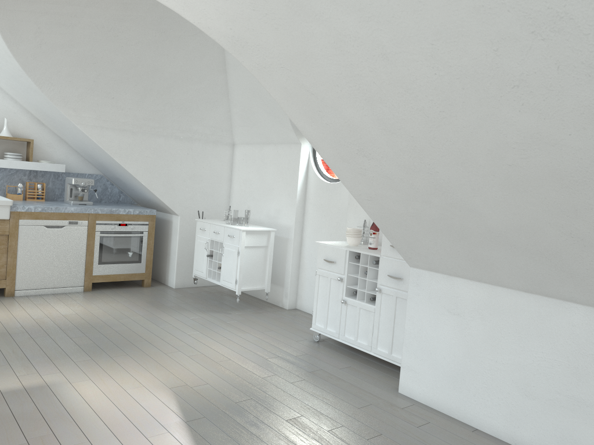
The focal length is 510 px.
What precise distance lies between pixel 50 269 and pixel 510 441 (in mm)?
4766

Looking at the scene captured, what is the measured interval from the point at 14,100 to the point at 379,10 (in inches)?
221

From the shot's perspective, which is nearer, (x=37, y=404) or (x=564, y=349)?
(x=564, y=349)

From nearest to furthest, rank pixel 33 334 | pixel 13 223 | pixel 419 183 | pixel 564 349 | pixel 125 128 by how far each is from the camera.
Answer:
pixel 419 183 → pixel 564 349 → pixel 33 334 → pixel 13 223 → pixel 125 128

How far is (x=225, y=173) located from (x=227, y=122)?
734 millimetres

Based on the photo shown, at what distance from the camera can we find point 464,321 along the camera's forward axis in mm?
3298

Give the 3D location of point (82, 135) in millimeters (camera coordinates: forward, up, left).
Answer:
(5715, 792, 2382)

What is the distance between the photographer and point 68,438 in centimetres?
269

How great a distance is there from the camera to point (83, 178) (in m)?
6.64

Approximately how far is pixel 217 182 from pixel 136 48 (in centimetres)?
218

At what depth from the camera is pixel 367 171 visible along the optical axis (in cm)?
285

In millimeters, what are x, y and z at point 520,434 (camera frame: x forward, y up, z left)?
(2993, -1327, -1302)

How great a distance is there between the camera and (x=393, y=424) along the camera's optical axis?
3167 millimetres

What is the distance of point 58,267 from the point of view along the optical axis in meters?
5.66

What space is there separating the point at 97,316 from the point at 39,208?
4.68ft

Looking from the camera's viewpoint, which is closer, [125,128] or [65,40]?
[65,40]

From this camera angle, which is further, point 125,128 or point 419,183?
point 125,128

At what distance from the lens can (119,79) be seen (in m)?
5.28

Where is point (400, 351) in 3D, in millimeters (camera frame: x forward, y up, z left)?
(3943, -1108, -794)

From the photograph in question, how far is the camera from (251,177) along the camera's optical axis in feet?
21.2

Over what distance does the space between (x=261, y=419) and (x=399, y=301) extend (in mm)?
1441

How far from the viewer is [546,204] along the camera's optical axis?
2.23m

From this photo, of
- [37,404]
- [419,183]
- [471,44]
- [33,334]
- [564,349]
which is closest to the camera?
[471,44]
